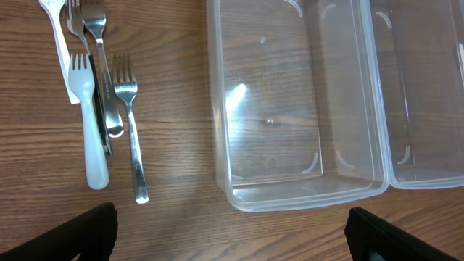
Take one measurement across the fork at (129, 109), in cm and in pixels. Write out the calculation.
Actual size ≈ 18.1 cm
Edge pixels: (119, 54), (147, 201)
Size in the image = sqrt((147 - 119)^2 + (201 - 54)^2) = 150 px
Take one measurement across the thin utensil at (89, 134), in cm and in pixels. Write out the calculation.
Actual size ≈ 15.8 cm
Edge pixels: (77, 55), (99, 189)
Size in the image = sqrt((99 - 77)^2 + (189 - 55)^2) = 136 px
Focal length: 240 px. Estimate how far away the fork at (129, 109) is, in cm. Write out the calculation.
Distance = focal length * actual size / size in the image = 240 * 18.1 / 150 = 29.0 cm
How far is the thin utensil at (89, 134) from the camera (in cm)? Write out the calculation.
Distance = focal length * actual size / size in the image = 240 * 15.8 / 136 = 27.9 cm
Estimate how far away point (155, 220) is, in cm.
27.5
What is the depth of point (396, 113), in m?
0.403
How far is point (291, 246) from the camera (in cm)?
31.8
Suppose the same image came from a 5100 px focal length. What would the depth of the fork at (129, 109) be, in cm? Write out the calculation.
Distance = focal length * actual size / size in the image = 5100 * 18.1 / 150 = 615.4 cm
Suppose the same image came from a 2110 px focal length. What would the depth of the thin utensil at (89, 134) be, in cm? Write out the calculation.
Distance = focal length * actual size / size in the image = 2110 * 15.8 / 136 = 245.1 cm
